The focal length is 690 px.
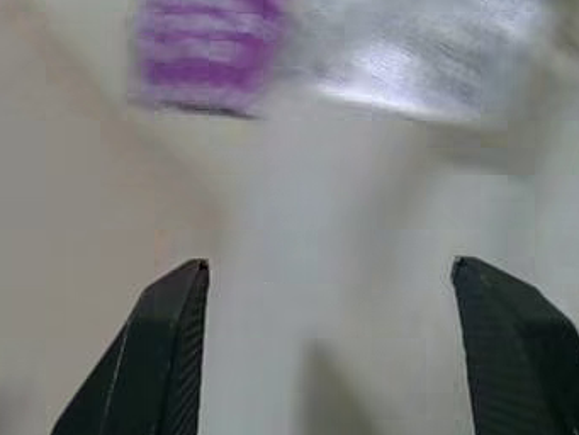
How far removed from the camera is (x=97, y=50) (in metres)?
0.37

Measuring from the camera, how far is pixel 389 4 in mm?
188

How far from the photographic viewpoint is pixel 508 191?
6.60 inches

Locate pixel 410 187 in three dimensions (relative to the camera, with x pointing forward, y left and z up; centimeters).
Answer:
(16.4, -2.8, 0.7)

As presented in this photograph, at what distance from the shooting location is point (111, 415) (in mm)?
76

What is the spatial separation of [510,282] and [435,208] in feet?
0.20

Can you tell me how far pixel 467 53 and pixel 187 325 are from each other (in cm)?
12.1

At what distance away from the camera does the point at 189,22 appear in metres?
0.32

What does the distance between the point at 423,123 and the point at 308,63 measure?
0.126ft

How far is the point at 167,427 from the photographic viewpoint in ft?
0.25

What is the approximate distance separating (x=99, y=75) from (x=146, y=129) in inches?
2.28

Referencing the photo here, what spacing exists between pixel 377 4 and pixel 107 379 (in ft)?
0.46

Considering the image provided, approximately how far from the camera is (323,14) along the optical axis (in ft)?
0.63

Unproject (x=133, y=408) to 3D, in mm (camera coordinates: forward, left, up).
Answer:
(76, 17, -21)

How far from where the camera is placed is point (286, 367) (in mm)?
145

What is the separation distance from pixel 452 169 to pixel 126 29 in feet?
0.77

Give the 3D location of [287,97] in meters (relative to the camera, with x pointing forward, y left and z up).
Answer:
(0.191, 0.000, 0.033)

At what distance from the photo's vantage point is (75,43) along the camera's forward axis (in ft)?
1.27
